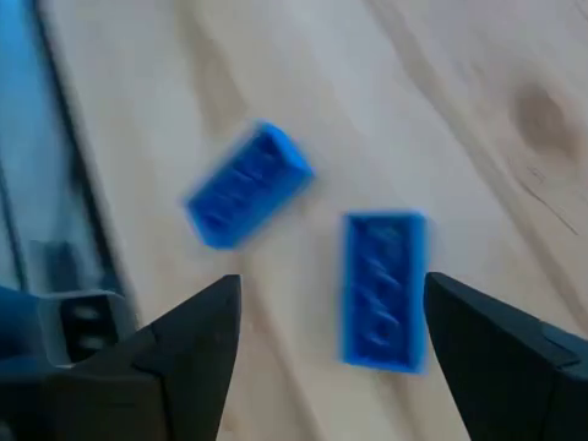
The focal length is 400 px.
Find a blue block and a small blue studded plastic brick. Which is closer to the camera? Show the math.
Blue block: pixel (385, 234), depth: about 16.7 cm
Small blue studded plastic brick: pixel (265, 173), depth: about 19.6 cm
Comparison: 16.7 < 19.6
Closer to the camera: blue block
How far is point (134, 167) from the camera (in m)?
0.27
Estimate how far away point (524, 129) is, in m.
0.17
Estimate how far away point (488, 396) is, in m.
0.08
